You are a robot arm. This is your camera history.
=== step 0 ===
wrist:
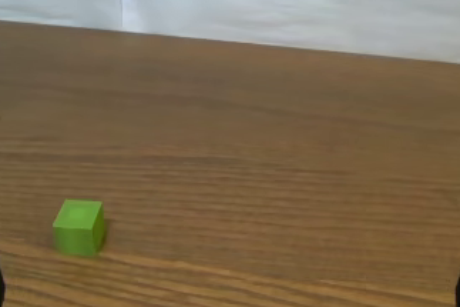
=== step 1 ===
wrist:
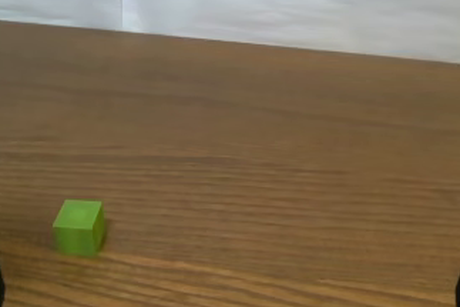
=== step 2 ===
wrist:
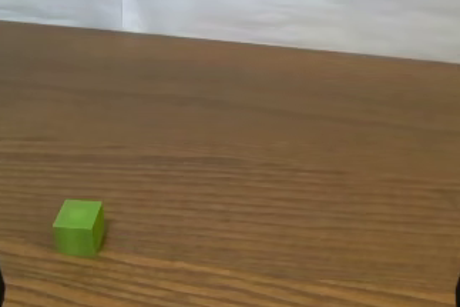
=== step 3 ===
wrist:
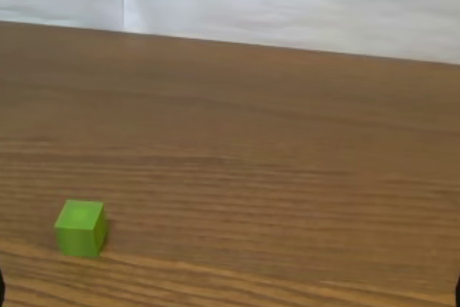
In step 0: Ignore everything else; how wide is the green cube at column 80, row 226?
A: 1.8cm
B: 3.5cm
B
